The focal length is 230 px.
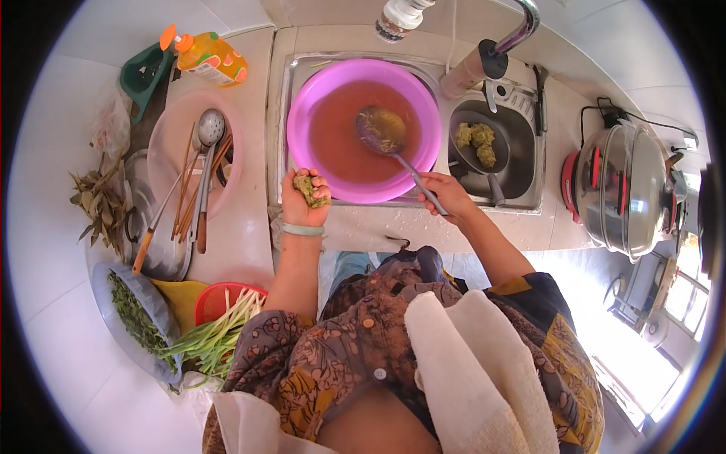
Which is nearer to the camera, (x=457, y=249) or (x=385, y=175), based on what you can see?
(x=457, y=249)

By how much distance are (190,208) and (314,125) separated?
351 mm

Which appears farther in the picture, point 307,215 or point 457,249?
point 457,249

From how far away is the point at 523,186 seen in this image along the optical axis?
567 mm

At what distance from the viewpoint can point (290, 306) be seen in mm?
330

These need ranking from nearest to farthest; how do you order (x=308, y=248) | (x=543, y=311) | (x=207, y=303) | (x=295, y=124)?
1. (x=543, y=311)
2. (x=308, y=248)
3. (x=295, y=124)
4. (x=207, y=303)

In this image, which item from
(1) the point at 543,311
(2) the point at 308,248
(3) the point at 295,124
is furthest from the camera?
(3) the point at 295,124

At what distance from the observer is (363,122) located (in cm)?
53.6

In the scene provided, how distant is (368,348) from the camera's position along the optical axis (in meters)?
0.205

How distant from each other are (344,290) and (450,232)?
1.006ft

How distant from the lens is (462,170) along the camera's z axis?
24.79 inches

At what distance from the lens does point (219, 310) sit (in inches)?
21.58

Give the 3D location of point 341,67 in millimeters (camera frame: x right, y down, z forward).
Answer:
(-45, -363, 461)

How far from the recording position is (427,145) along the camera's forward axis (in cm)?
51.7

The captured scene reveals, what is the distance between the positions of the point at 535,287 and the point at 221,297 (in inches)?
27.97

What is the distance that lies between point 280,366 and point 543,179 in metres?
0.738

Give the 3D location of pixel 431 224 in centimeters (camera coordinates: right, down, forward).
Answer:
(17.0, 0.7, 54.0)

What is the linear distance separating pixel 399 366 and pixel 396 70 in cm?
56.3

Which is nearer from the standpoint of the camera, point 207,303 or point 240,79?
point 240,79

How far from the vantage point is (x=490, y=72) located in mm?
283

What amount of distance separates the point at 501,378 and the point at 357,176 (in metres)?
0.559

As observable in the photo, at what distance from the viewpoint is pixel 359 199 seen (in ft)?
1.688

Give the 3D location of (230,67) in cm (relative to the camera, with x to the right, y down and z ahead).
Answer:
(-28.2, -33.3, 36.1)
